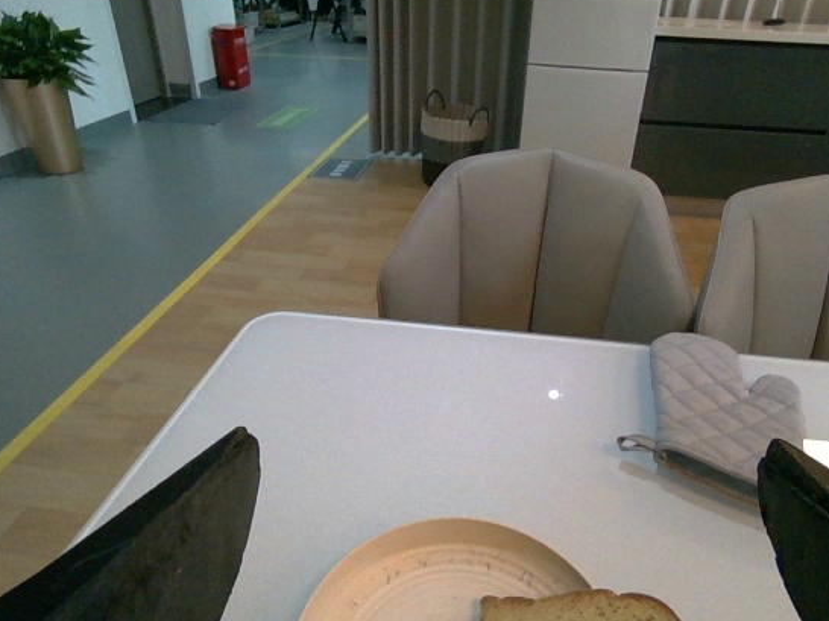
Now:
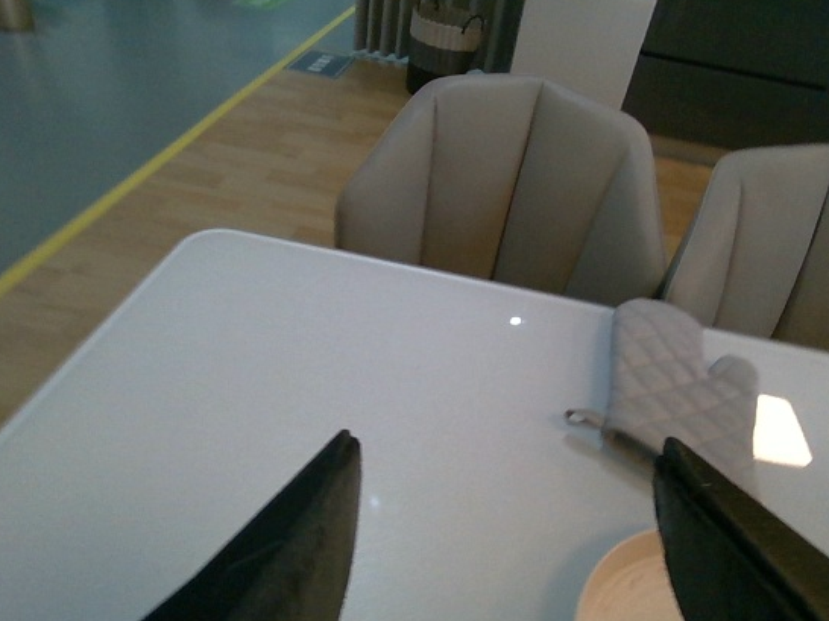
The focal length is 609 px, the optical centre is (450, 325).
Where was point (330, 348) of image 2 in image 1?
[389, 405]
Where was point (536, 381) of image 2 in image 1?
[585, 416]
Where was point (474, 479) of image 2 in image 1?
[539, 507]
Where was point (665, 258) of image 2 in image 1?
[692, 298]
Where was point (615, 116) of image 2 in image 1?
[625, 173]
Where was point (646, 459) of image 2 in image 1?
[704, 474]
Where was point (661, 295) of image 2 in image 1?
[692, 330]
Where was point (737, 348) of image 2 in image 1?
[774, 368]
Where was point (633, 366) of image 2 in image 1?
[676, 392]
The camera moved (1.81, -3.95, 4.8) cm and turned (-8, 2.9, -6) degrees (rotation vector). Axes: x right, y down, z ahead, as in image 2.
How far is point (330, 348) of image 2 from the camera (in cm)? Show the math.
In image 1: (389, 405)
Lens distortion: small
Corrected for the turn = (389, 405) rotated by (8, -2.9, 6) degrees = (355, 311)
Shift in y = 311 - 348 = -37 px
Pixels from centre = 311 - 325 = -14 px
Depth = (focal length * move down - pixels from centre * move ahead) / shift = (609 * (-3.95) - (-14) * 4.8) / (-37) = (-2405.55 - (-67.2)) / (-37) = -2338.35 / (-37) = 63.2 cm
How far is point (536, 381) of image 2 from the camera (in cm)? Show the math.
In image 1: (585, 416)
Lens distortion: small
Corrected for the turn = (585, 416) rotated by (8, -2.9, 6) degrees = (546, 342)
Shift in y = 342 - 381 = -39 px
Pixels from centre = 342 - 325 = 17 px
Depth = (focal length * move down - pixels from centre * move ahead) / shift = (609 * (-3.95) - 17 * 4.8) / (-39) = (-2405.55 - 81.6) / (-39) = -2487.15 / (-39) = 63.8 cm
